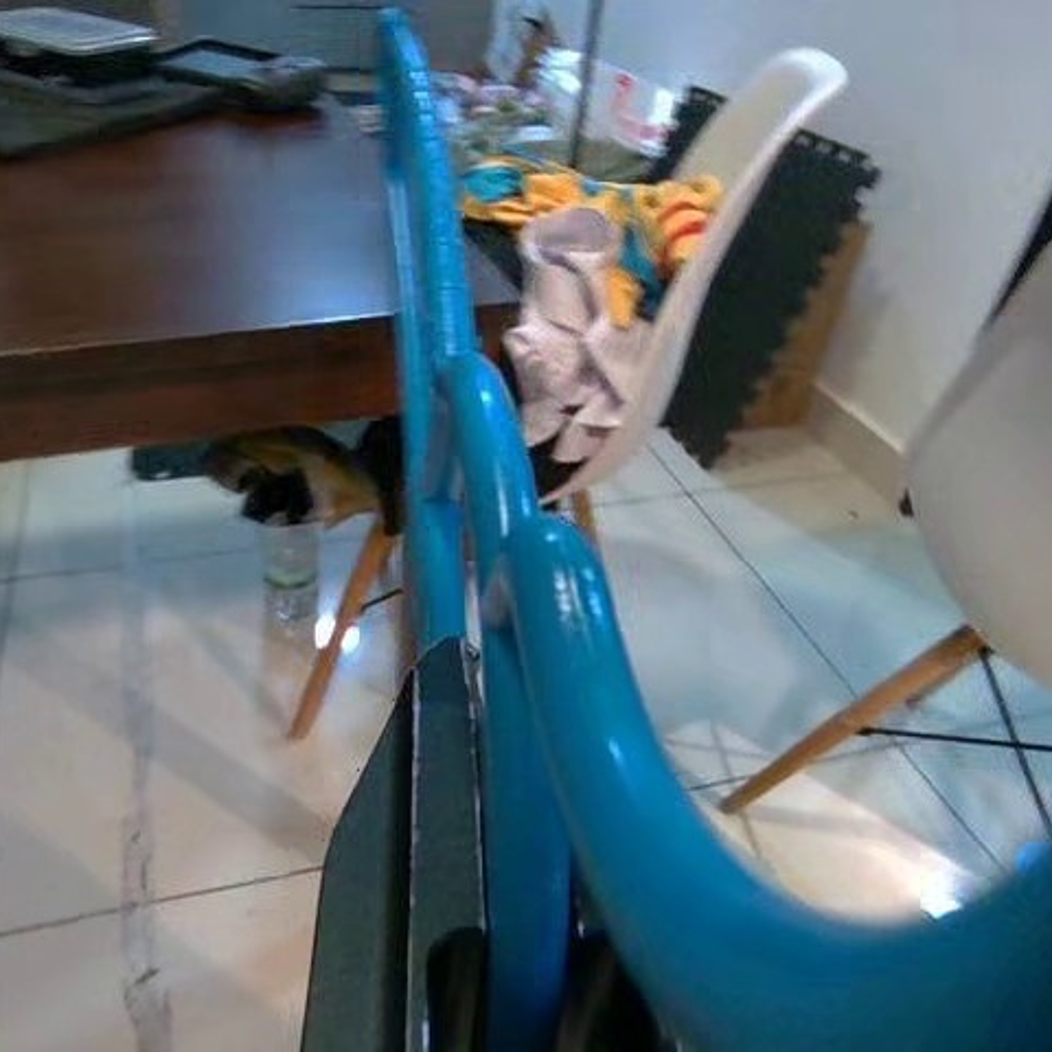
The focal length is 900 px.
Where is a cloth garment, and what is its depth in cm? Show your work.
Pixel: (573, 360)
Endpoints: (556, 458), (597, 209)
Apparent span = √((597 − 556)² + (458 − 209)²) = 252 px
Real span ≈ 22.7 cm
Depth = focal length × real span ÷ apparent span = 900 × 22.7 ÷ 252 = 81.1 cm
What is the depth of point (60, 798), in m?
1.024
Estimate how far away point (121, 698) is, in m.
1.132
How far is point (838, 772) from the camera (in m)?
1.143
